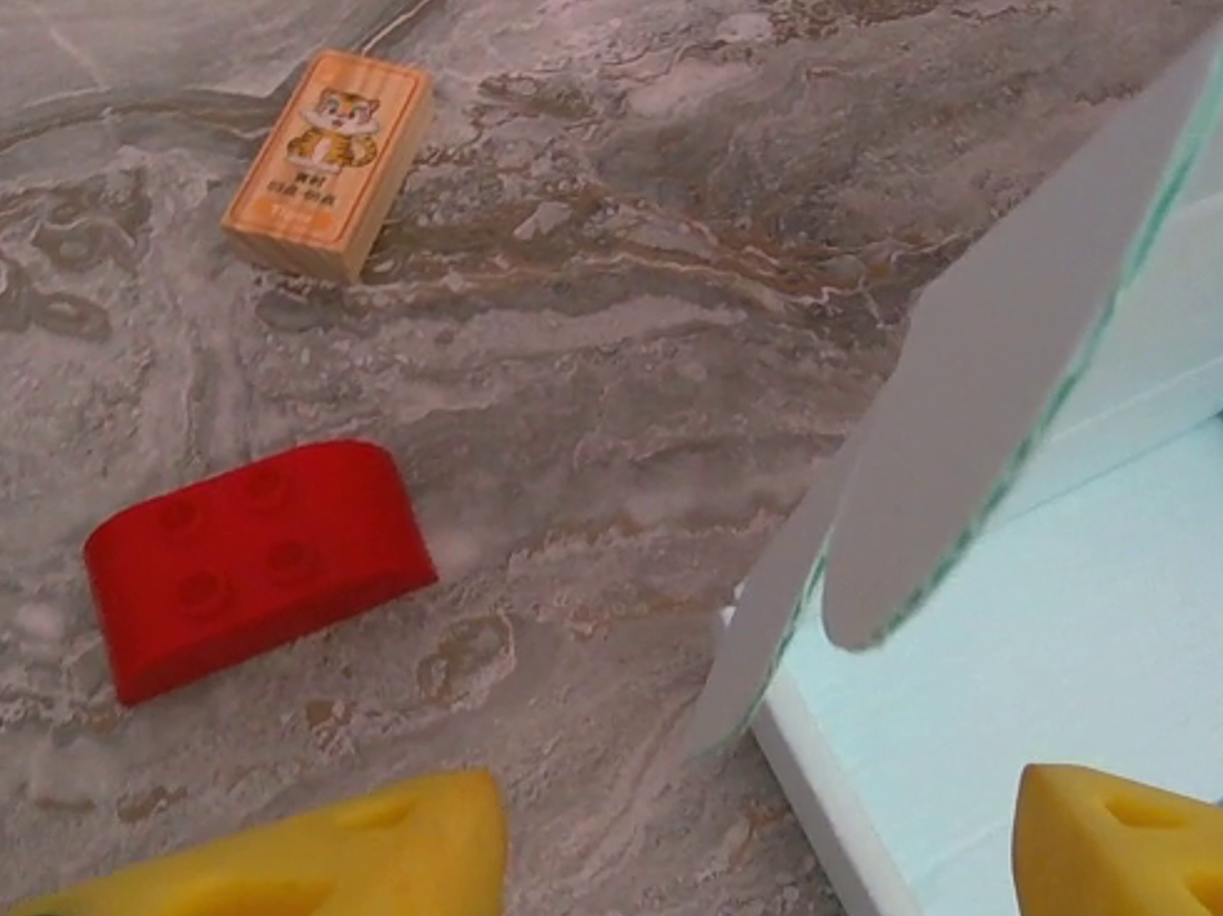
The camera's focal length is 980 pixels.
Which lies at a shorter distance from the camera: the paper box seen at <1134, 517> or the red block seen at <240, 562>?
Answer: the red block
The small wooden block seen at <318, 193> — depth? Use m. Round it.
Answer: 0.23 m
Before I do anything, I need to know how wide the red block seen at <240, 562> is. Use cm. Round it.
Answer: 3 cm
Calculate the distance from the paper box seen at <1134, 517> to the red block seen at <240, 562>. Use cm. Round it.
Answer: 20 cm
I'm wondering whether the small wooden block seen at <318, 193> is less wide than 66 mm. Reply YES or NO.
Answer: YES
